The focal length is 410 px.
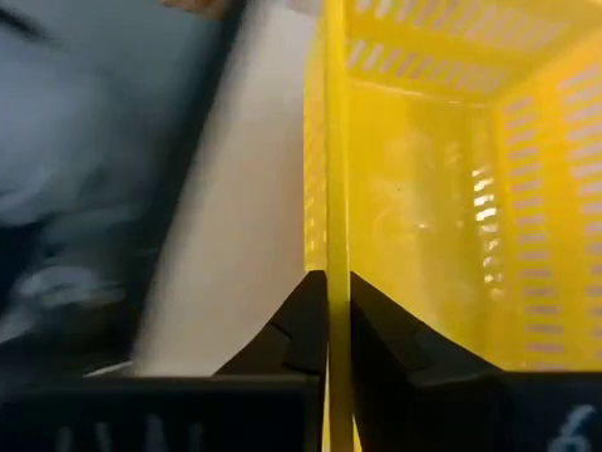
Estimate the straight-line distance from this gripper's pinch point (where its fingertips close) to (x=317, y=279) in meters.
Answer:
0.01

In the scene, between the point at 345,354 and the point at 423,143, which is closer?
the point at 345,354

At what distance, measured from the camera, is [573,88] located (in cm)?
17.1

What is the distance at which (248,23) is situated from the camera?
183 mm

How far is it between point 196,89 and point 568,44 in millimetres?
159

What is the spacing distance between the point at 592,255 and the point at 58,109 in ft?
0.74

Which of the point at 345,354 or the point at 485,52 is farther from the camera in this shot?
the point at 485,52

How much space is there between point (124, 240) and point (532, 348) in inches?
6.93

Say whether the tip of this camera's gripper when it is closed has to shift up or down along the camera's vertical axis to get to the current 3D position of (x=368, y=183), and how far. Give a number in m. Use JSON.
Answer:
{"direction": "up", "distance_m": 0.037}

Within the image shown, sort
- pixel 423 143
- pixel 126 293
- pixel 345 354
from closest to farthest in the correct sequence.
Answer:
pixel 345 354
pixel 126 293
pixel 423 143

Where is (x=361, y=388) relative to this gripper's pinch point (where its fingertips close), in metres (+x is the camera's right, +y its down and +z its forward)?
(0.001, 0.014, -0.029)

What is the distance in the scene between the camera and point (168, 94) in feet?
0.57

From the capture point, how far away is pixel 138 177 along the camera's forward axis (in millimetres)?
166

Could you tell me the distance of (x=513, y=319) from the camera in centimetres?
18.1

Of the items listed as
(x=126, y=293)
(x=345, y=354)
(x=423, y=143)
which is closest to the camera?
(x=345, y=354)

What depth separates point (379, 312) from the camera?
8.0cm

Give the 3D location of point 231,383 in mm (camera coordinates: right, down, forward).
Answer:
(-6, 13, 35)

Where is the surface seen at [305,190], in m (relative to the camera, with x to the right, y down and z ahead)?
(0.002, -0.015, 0.167)

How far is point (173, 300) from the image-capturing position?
0.16m

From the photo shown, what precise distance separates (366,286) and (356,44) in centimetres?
11.9

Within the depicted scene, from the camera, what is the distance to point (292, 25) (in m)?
0.18

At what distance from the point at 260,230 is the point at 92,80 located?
0.315ft

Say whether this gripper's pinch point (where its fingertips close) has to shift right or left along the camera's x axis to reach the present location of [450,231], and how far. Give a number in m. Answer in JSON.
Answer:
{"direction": "right", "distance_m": 0.057}

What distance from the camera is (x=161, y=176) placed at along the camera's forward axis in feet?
0.55

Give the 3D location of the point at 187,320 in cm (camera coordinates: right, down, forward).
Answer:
(-4.4, 3.7, 15.9)

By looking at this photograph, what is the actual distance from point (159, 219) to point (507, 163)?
0.524 ft
